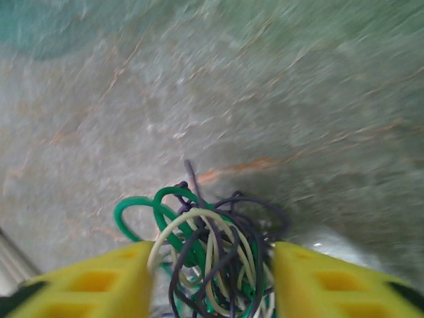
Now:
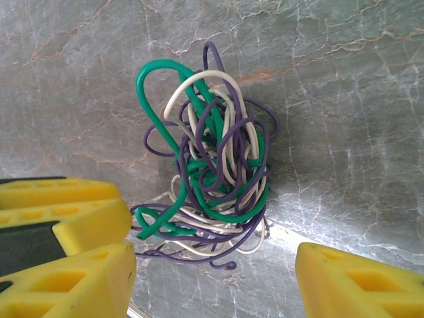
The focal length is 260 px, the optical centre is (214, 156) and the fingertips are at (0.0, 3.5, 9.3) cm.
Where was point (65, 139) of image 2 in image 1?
[87, 214]
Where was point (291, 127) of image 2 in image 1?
[302, 223]
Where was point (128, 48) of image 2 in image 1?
[131, 130]
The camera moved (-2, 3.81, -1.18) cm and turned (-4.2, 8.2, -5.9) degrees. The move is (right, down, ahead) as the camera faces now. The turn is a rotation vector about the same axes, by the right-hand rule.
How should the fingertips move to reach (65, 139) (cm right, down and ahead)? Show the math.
Same point in image 1: (87, 214)
Lens distortion: small
Corrected for the turn = (87, 214) rotated by (4.2, -8.2, 5.9) degrees = (34, 182)
Parallax in y = 182 − 139 = 43 px
Pixels from centre = 182 − 156 = 26 px
Depth = (focal length × move down − pixels from centre × move ahead) ÷ parallax = (260 × 3.81 − 26 × (-1.18)) ÷ 43 = (990.6 − (-30.68)) ÷ 43 = 1021.28 ÷ 43 = 23.8 cm
Right of the camera = (x − centre x) × depth ÷ focal length = (65 − 214) × 23.8 ÷ 260 = -13.6 cm
Down from the camera = (y − centre y) × depth ÷ focal length = (139 − 156) × 23.8 ÷ 260 = -1.6 cm
Offset = (right, down, depth) − fingertips = (-13.6, -1.6, 23.8) − (0.0, 3.5, 9.3) = (-13.6, -5.1, 14.5) cm
Would the fingertips close on that exact spot? no
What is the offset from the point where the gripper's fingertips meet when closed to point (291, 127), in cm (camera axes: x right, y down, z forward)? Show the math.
Same point in image 1: (302, 223)
Lens distortion: small
Corrected for the turn = (302, 223) rotated by (4.2, -8.2, 5.9) degrees = (255, 207)
Parallax in y = 207 − 127 = 80 px
Pixels from centre = 207 − 156 = 51 px
Depth = (focal length × move down − pixels from centre × move ahead) ÷ parallax = (260 × 3.81 − 51 × (-1.18)) ÷ 80 = (990.6 − (-60.18)) ÷ 80 = 1050.78 ÷ 80 = 13.1 cm
Right of the camera = (x − centre x) × depth ÷ focal length = (291 − 214) × 13.1 ÷ 260 = 3.9 cm
Down from the camera = (y − centre y) × depth ÷ focal length = (127 − 156) × 13.1 ÷ 260 = -1.5 cm
Offset = (right, down, depth) − fingertips = (3.9, -1.5, 13.1) − (0.0, 3.5, 9.3) = (3.9, -5.0, 3.8) cm
Would the fingertips close on that exact spot? no
